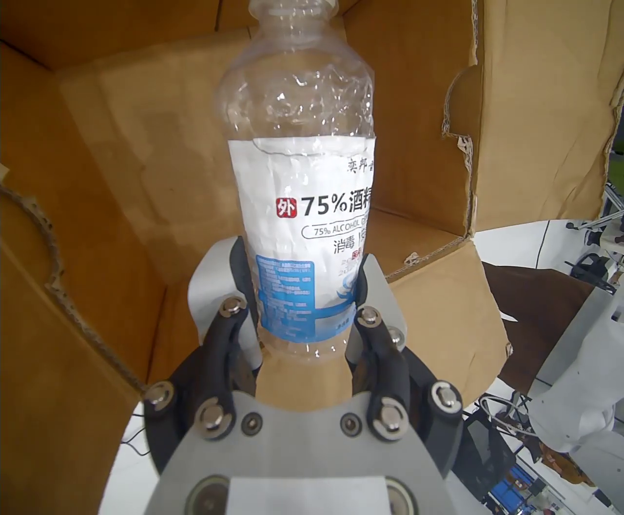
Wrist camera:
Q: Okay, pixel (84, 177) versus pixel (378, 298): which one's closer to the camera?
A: pixel (378, 298)
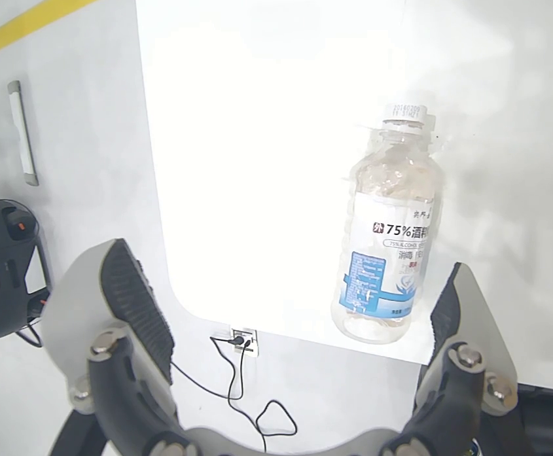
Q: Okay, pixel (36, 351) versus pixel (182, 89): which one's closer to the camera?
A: pixel (182, 89)
